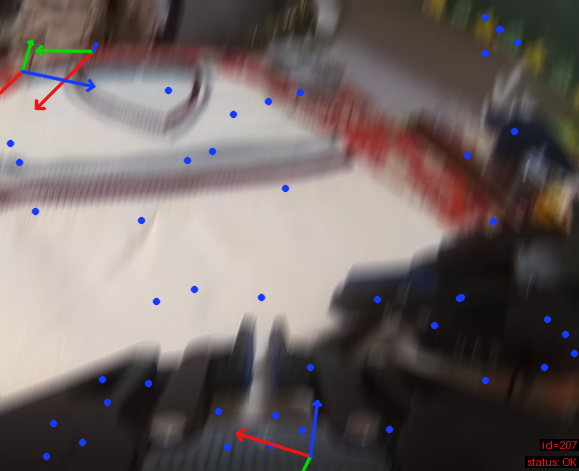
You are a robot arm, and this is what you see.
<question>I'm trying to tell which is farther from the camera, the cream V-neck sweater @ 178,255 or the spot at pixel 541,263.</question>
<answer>the cream V-neck sweater @ 178,255</answer>
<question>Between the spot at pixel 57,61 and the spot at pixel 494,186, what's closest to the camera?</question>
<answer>the spot at pixel 57,61</answer>
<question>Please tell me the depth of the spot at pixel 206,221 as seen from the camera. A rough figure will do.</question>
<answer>21 centimeters</answer>
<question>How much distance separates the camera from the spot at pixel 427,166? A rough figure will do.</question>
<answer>49 centimeters</answer>
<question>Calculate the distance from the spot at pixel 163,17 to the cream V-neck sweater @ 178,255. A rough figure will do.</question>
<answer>169 centimeters</answer>
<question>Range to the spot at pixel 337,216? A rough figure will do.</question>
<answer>27 centimeters</answer>
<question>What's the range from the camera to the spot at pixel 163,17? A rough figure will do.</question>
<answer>132 centimeters</answer>
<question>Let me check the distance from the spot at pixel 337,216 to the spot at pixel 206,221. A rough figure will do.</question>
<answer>11 centimeters</answer>
